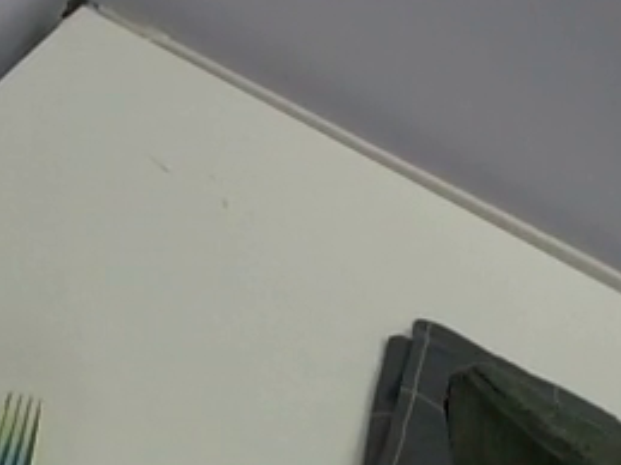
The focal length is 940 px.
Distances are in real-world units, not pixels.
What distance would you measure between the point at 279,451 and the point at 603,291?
13.99 inches

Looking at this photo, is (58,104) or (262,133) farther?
(262,133)

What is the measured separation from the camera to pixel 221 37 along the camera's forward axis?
30.85 inches

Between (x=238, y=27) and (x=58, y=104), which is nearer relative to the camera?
(x=58, y=104)

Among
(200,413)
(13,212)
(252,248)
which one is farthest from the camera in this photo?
(252,248)

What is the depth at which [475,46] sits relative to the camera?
28.78 inches

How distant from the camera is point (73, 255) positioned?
0.566 m

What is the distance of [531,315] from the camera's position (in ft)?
2.323

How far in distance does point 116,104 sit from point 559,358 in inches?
14.58

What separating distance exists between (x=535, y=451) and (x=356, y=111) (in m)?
0.688

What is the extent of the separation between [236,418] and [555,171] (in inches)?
14.74

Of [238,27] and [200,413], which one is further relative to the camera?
[238,27]

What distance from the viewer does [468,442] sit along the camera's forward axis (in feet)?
0.474

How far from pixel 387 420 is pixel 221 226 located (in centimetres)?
17.6

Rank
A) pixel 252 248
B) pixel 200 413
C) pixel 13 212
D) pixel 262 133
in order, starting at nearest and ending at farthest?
pixel 200 413 → pixel 13 212 → pixel 252 248 → pixel 262 133

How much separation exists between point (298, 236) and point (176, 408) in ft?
0.615

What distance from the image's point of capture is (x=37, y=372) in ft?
1.629

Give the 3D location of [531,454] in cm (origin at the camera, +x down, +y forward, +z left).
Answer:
(2.7, 11.4, -2.6)

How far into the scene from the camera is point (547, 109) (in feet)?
2.443

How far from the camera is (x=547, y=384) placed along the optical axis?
2.156 ft

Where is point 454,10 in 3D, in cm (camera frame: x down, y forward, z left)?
(-16.4, 71.9, -10.6)

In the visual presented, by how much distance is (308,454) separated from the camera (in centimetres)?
53.3

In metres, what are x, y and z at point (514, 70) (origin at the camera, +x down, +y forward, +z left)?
(-0.122, 0.733, -0.153)
